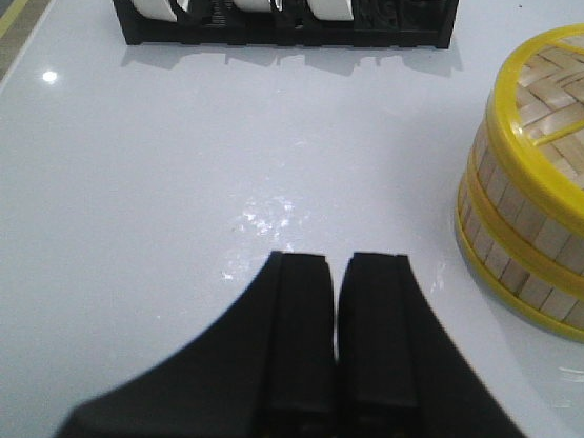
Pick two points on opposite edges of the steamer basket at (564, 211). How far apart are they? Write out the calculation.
Real span ~ 23.9 cm
Edges: (564, 27), (564, 334)
Span in pixels = 334 - 27 = 307 px
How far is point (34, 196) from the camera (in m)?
0.482
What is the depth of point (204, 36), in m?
0.638
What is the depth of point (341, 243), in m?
0.458
